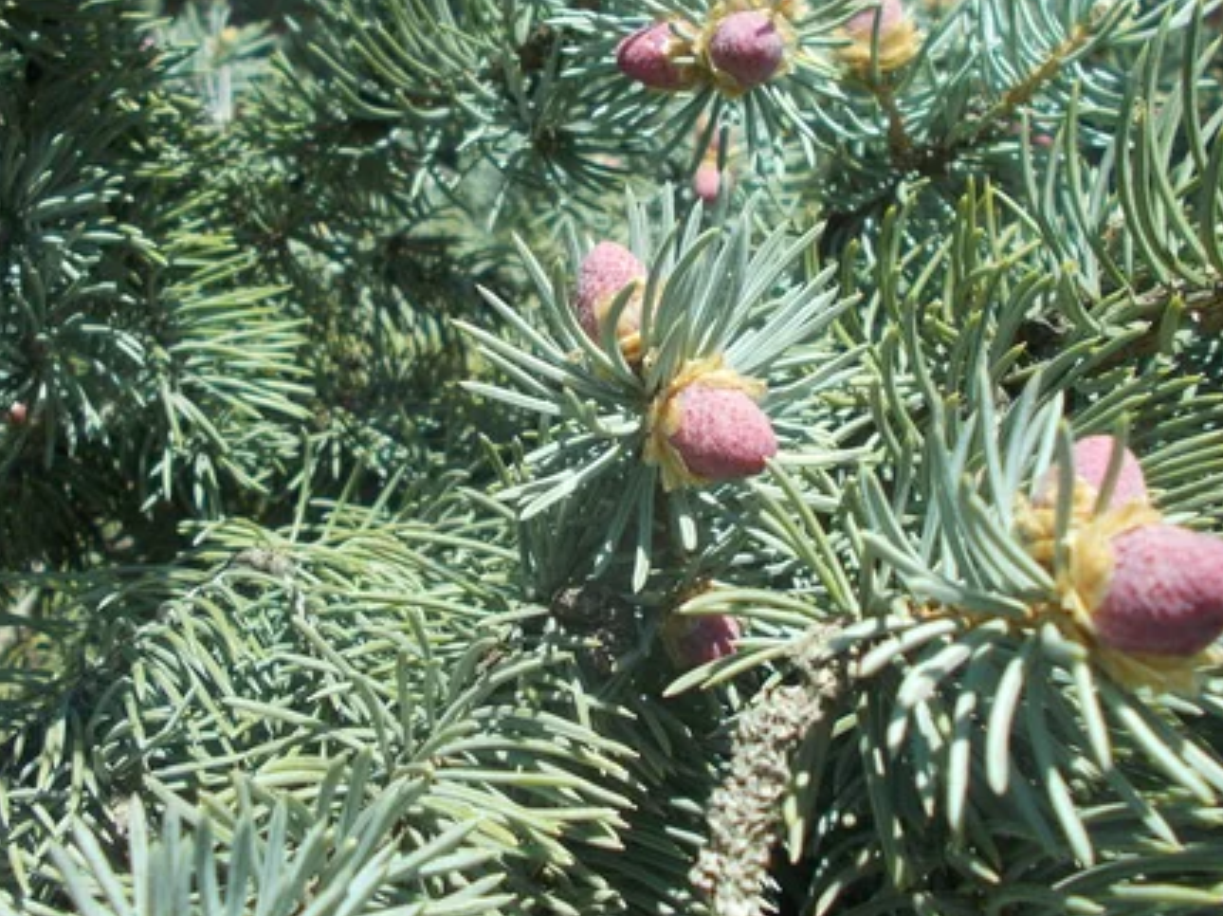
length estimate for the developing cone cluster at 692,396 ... 3 centimetres
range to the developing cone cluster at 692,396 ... 20 centimetres
